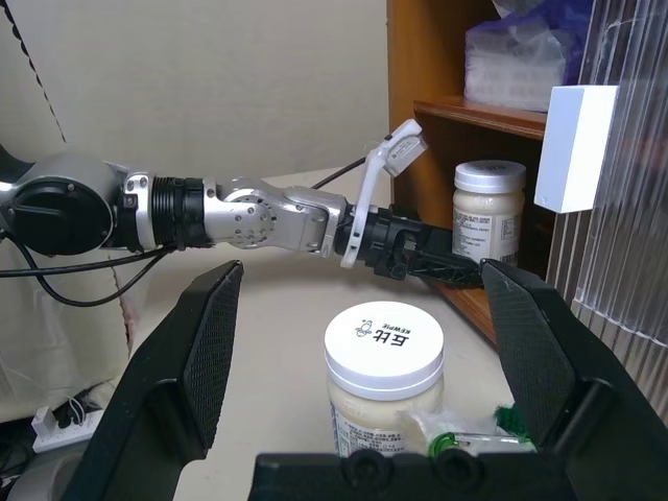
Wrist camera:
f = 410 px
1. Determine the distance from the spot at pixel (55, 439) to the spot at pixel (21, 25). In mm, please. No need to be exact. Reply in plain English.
It's about 992mm.
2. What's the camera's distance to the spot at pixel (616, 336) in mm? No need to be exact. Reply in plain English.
Close to 194mm.
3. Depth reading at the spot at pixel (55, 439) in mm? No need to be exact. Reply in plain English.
1065mm or so.
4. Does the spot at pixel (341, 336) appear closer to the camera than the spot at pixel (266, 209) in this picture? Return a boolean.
true
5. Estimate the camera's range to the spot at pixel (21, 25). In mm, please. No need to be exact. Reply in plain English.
The camera is 837mm from the spot at pixel (21, 25).
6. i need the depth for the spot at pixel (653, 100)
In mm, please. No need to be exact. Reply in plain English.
Estimated at 157mm.
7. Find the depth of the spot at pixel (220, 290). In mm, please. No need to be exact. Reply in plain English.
About 92mm.
